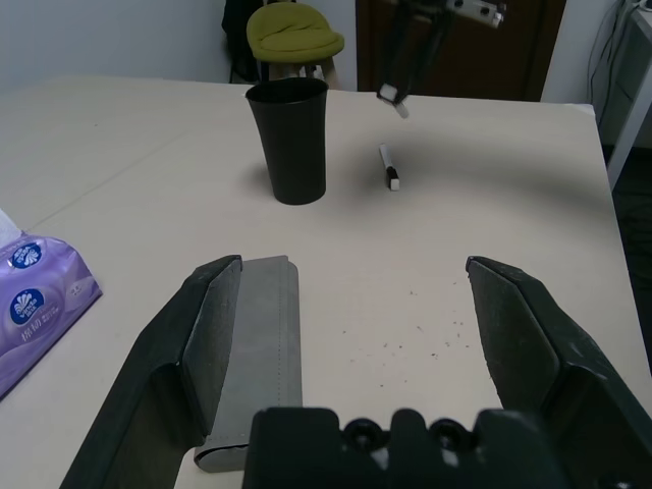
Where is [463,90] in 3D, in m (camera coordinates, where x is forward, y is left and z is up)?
(2.053, -0.705, 0.792)

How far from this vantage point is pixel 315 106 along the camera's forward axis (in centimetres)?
37.2

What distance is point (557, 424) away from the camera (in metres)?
0.08

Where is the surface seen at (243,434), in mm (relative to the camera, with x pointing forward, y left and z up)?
(212, 44, -102)

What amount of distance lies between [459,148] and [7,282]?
48.7cm

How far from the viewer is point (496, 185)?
0.44m

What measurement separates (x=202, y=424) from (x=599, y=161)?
1.727ft

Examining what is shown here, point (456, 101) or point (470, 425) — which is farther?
point (456, 101)

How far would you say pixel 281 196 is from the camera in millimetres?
437

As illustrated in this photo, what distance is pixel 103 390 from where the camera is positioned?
27.0 centimetres

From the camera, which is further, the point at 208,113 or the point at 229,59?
the point at 229,59

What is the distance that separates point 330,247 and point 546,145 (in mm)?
330

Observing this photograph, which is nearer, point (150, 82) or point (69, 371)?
point (69, 371)

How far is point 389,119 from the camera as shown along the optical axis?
2.009 ft

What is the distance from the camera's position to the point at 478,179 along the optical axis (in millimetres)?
451

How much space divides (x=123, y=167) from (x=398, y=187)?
1.242 ft

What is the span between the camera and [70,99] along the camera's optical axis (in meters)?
0.86
